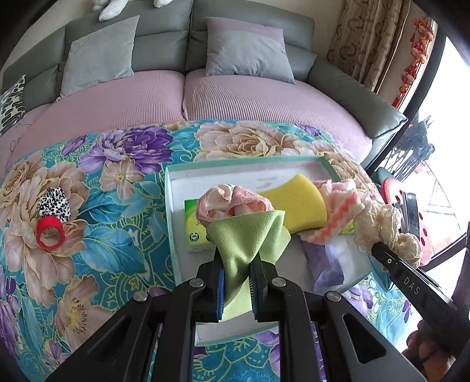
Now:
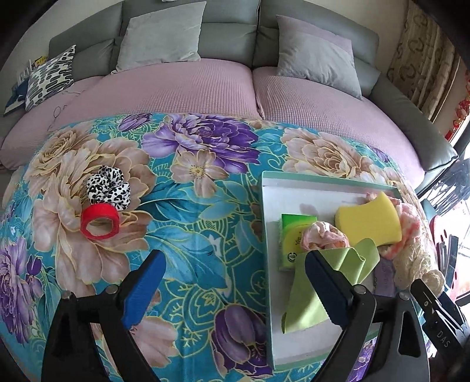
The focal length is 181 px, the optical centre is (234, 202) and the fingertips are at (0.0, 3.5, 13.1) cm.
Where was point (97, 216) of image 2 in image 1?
[45, 228]
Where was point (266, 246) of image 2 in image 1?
[170, 231]
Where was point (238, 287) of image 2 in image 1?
[155, 270]
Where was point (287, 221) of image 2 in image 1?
[189, 205]
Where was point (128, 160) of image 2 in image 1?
[69, 180]
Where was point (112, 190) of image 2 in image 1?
[54, 205]
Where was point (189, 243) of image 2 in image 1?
[114, 238]
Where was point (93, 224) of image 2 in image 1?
[47, 237]
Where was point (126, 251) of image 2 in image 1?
[71, 254]
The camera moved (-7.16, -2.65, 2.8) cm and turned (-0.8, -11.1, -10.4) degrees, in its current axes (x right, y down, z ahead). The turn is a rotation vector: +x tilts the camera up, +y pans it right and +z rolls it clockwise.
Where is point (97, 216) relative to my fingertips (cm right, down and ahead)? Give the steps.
Same point in image 1: (45, 228)
Lens distortion: too large to triangulate
Depth: about 14.9 cm
Right of the camera: about -14.3 cm
Down from the camera: about 1.5 cm
Offset = (right, down, depth) - fingertips = (-14.3, 1.5, 14.9) - (0.0, 3.5, 13.1) = (-14.3, -2.0, 1.8) cm
Between the fingers? no
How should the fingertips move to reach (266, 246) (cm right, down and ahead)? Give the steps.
Same point in image 1: (170, 231)
Lens distortion: too large to triangulate
Depth: about 17.3 cm
Right of the camera: about 3.2 cm
Down from the camera: about 4.4 cm
Offset = (right, down, depth) - fingertips = (3.2, 4.4, 17.3) - (0.0, 3.5, 13.1) = (3.2, 0.9, 4.2) cm
Between the fingers? no
